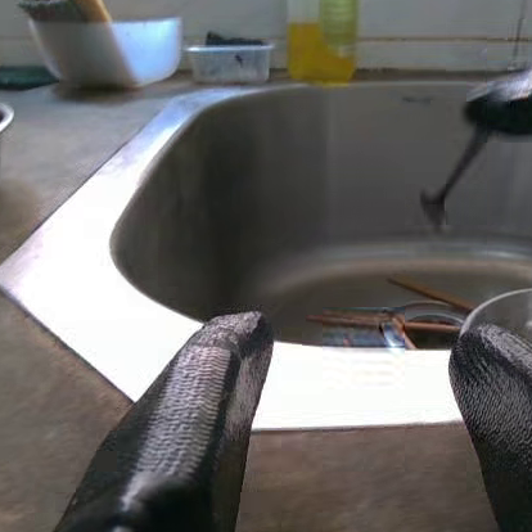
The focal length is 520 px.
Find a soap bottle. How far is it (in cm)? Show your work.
Location: (324, 4)
Edges: (288, 30), (356, 30)
Apparent span = 356 - 288 = 68 px
Real span ≈ 6.5 cm
Distance from the camera = focal length × real span / apparent span = 520 × 6.5 / 68 = 49.7 cm
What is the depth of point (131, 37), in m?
0.44
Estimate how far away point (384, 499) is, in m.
0.10
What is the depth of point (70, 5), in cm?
41.7
